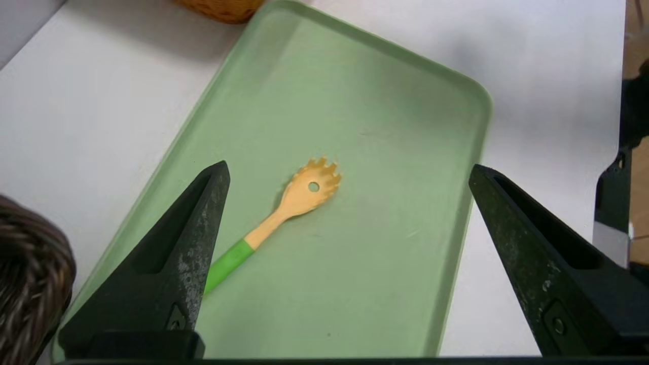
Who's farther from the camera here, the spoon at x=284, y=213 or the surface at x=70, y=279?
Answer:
Out of the spoon at x=284, y=213 and the surface at x=70, y=279, the one further from the camera is the spoon at x=284, y=213.
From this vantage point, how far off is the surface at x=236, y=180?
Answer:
From where the picture was taken, the surface at x=236, y=180 is about 287 millimeters away.
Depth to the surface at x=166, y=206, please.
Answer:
The range from the camera to the surface at x=166, y=206 is 270 millimeters.
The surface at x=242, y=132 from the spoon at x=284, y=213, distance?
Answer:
The estimated distance from the spoon at x=284, y=213 to the surface at x=242, y=132 is 88 millimeters.
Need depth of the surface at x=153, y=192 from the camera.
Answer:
The image puts the surface at x=153, y=192 at a depth of 270 millimeters.
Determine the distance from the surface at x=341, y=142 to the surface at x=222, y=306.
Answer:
Measured point to point, the surface at x=341, y=142 and the surface at x=222, y=306 are 178 millimeters apart.
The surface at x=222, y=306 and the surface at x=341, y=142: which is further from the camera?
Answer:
Between the surface at x=341, y=142 and the surface at x=222, y=306, the one that lies farther from the camera is the surface at x=341, y=142.
